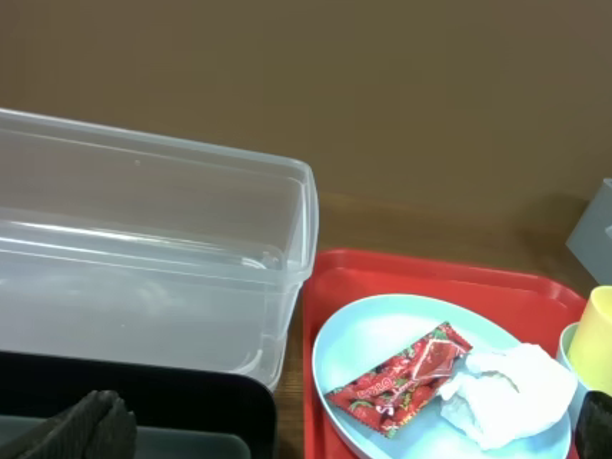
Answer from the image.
Query: If a pan meant to centre the white tissue went the wrong way, which edge of the view would the white tissue drift toward, left or right?
Result: right
Query: If the white tissue slid straight away from the gripper, which way would it move across this image, left or right?
Result: right
Query: Tapping the plate at (x=429, y=458) on its right edge sends it which way, toward the centre or away from the centre of the image?
Result: toward the centre
